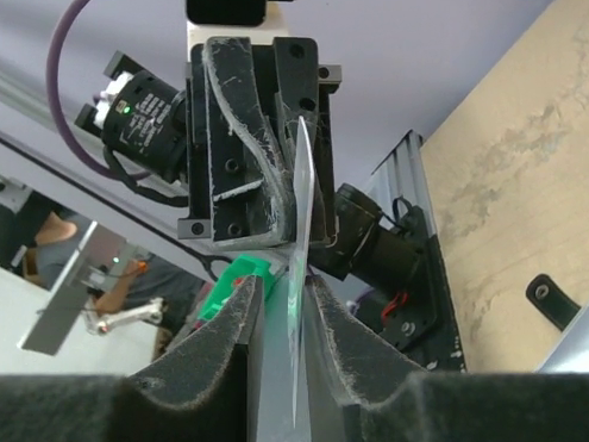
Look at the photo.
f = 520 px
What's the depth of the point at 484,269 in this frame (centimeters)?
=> Roughly 47.2 cm.
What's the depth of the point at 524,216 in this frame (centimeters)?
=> Roughly 46.2 cm.
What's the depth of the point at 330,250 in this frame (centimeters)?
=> Roughly 50.8 cm.
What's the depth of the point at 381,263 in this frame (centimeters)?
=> Roughly 53.9 cm.
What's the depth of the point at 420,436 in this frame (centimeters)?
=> Roughly 3.3 cm.
